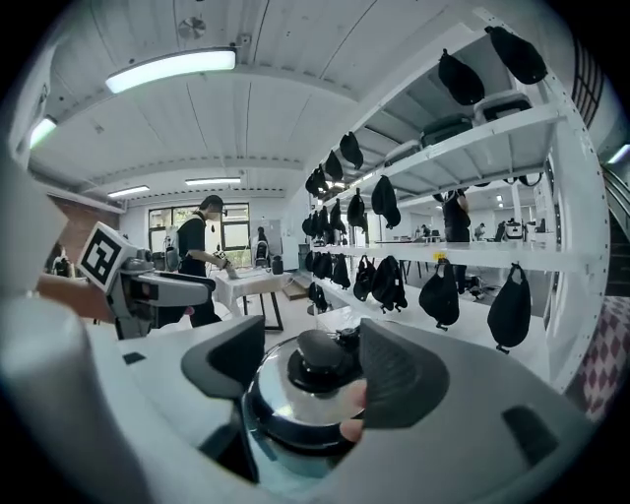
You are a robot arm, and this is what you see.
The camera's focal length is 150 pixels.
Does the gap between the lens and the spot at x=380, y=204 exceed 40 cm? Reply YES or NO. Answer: YES
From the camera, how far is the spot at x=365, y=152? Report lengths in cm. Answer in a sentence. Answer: The z-distance from the camera to the spot at x=365, y=152 is 116.2 cm.
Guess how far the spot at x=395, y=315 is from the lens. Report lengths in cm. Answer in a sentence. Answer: Measured from the camera, the spot at x=395, y=315 is 75.8 cm away.
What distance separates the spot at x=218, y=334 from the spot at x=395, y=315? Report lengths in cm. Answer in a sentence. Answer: The actual distance between the spot at x=218, y=334 and the spot at x=395, y=315 is close to 93.6 cm.
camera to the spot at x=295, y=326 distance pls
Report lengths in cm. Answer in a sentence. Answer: The picture puts the spot at x=295, y=326 at a depth of 185.4 cm.
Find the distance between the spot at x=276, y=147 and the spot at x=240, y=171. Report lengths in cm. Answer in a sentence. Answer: A straight line from the spot at x=276, y=147 to the spot at x=240, y=171 would be 124.0 cm long.
